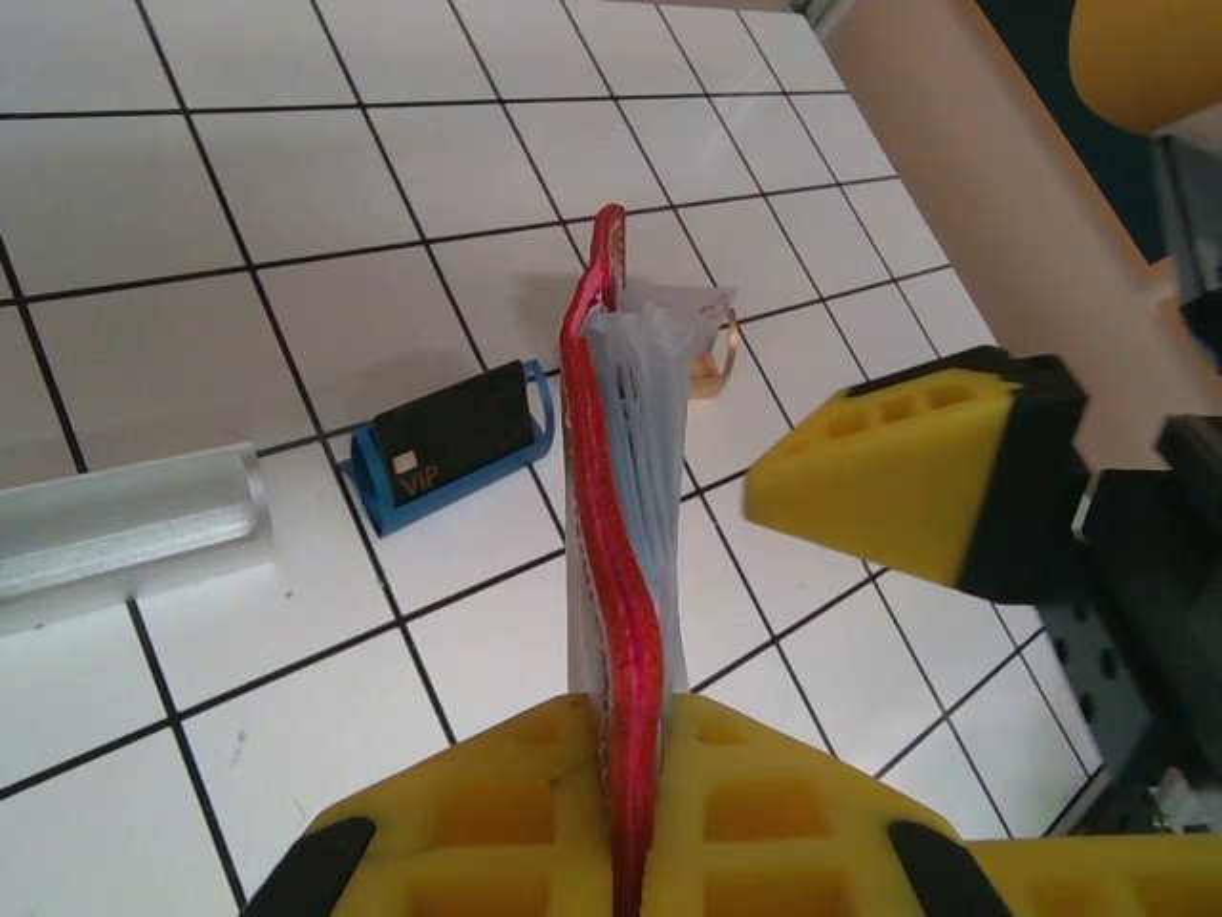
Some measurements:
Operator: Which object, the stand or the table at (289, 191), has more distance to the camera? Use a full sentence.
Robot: Between the stand and the table, the more distant from the lens is the table.
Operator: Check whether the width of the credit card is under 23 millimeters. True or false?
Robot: false
